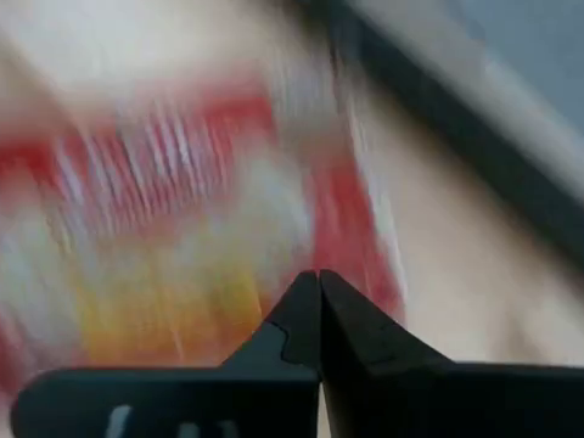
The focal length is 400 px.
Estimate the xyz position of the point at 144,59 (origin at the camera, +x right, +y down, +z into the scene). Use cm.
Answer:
(-6.5, -7.0, 16.8)

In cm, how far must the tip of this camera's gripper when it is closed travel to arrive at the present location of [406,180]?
7.9

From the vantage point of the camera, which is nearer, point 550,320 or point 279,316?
point 279,316

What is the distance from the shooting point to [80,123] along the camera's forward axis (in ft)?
0.51

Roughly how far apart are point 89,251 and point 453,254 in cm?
14.1

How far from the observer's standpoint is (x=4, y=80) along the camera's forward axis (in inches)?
6.28

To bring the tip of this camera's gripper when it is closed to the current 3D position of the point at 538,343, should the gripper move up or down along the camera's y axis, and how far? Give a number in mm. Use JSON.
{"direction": "down", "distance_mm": 31}

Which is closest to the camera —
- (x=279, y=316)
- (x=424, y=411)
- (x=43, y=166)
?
(x=424, y=411)

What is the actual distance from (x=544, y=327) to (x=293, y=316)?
13.5 centimetres

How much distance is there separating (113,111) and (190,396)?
152mm

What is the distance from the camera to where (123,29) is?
0.17 m

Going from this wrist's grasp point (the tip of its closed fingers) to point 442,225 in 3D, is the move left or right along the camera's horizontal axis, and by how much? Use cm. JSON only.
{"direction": "right", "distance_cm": 5.6}

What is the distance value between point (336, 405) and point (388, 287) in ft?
0.27

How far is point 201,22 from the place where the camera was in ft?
0.58

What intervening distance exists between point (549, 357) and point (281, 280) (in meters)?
0.11

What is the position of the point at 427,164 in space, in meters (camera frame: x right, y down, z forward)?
(0.057, -0.023, 0.168)

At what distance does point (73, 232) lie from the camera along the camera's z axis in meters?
0.14

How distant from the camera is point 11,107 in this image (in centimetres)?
15.6

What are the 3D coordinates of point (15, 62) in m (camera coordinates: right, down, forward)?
(-0.119, -0.067, 0.162)

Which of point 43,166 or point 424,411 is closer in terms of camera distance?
point 424,411

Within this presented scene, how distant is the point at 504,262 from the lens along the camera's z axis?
16.5cm

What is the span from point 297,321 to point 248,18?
6.06 inches

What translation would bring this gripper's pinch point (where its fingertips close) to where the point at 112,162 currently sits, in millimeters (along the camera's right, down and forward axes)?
(-75, -41, 39)

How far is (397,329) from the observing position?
2.81 inches

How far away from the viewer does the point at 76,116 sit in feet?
0.51

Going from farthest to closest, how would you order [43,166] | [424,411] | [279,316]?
[43,166] → [279,316] → [424,411]

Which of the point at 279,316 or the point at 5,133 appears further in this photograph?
the point at 5,133
